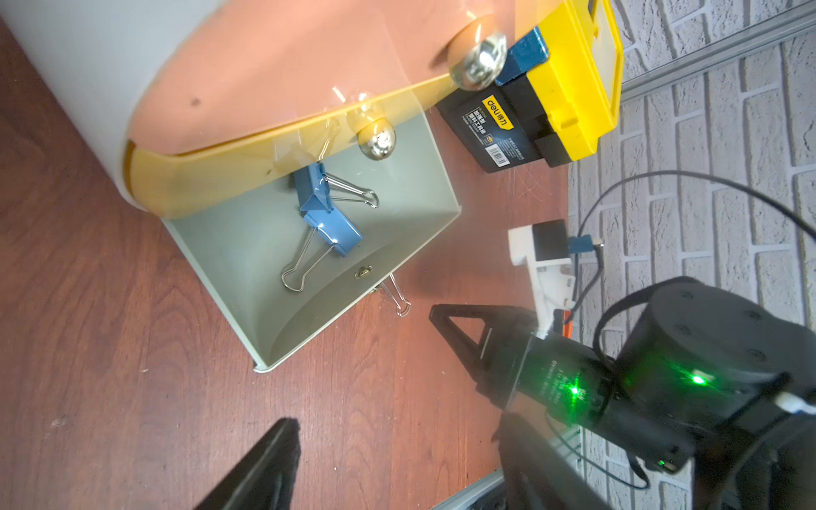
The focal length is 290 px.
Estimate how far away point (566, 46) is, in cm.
28.4
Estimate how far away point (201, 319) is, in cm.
22.6
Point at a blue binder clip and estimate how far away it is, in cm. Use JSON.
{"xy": [341, 234], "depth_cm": 27.1}
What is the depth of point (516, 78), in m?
0.32
